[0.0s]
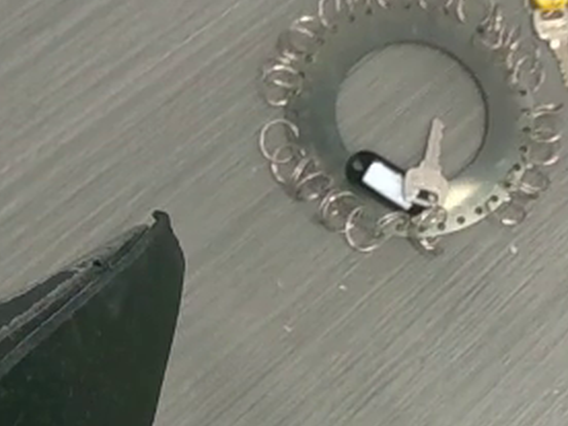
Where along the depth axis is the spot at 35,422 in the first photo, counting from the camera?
Approximately 10.1 centimetres.

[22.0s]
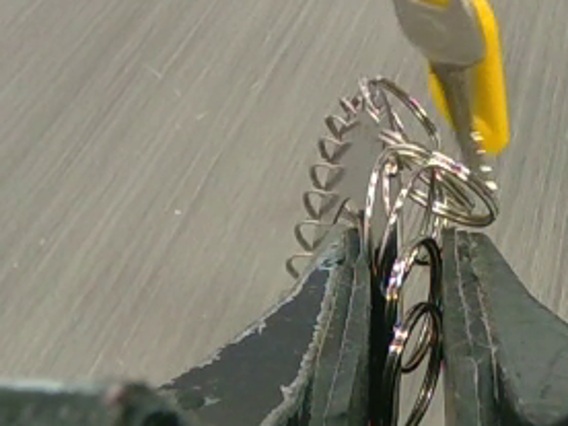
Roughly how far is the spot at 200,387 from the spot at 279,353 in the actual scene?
Approximately 1.3 centimetres.

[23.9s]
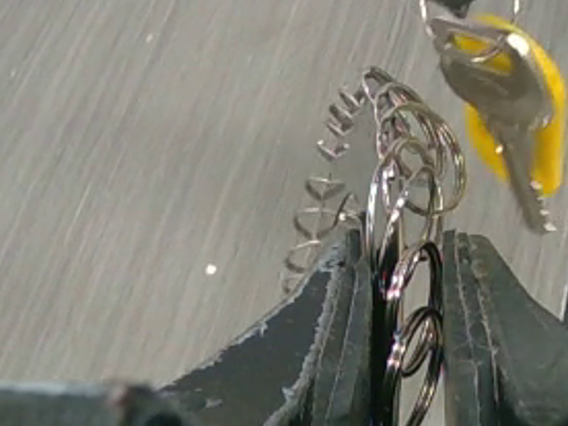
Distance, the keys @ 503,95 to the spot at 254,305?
Approximately 31.9 centimetres.

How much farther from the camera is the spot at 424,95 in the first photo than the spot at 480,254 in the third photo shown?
32.3 centimetres.

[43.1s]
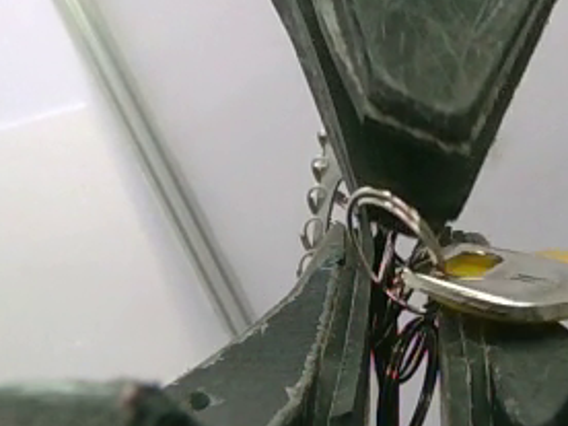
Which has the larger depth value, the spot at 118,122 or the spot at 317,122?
The spot at 118,122.

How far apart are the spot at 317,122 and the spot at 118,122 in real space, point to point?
Approximately 27.1 centimetres.

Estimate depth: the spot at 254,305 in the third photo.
Approximately 43.9 centimetres.

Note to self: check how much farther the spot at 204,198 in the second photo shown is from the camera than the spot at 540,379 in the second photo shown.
Approximately 48.8 centimetres.

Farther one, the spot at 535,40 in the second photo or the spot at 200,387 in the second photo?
The spot at 535,40 in the second photo.

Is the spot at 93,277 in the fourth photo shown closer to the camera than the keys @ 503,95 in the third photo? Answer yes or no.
No.

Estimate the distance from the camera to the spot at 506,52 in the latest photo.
Approximately 8.4 centimetres.

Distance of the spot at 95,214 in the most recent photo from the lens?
Approximately 96.8 centimetres.

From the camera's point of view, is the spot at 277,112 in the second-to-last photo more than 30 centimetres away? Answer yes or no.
Yes.

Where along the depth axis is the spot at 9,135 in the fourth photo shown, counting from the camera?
Approximately 92.5 centimetres.

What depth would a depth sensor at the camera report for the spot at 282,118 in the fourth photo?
Approximately 91.3 centimetres.

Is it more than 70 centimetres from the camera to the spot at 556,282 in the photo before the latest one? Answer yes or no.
No.

